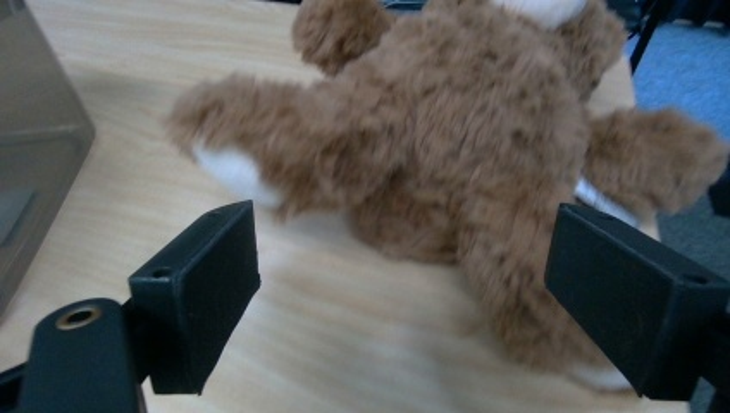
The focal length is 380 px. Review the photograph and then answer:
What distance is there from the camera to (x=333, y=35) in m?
0.21

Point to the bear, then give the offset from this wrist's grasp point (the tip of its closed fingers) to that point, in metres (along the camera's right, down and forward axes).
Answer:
[465, 164], offset (0.040, -0.027, 0.067)

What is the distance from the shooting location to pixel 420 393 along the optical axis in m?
0.18

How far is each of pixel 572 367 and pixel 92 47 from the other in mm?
533

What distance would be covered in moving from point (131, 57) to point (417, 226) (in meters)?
0.38

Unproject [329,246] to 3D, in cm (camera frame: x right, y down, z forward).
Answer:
(-2.1, 2.5, 23.2)

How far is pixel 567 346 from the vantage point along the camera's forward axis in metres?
0.16

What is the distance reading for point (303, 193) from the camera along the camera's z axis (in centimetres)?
16.4

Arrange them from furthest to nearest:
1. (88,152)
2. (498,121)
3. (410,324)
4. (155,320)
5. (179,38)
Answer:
1. (179,38)
2. (88,152)
3. (410,324)
4. (498,121)
5. (155,320)

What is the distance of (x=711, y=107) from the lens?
4.409 feet

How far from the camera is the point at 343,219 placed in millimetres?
246

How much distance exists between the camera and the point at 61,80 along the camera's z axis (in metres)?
0.27

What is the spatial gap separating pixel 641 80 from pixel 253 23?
1.63 meters

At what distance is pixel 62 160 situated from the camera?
271 millimetres

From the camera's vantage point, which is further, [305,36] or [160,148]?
[160,148]

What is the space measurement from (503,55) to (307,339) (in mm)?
173

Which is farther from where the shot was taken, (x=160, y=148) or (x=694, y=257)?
(x=694, y=257)

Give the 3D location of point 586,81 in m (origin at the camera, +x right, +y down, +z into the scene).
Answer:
(0.161, -0.090, 0.269)
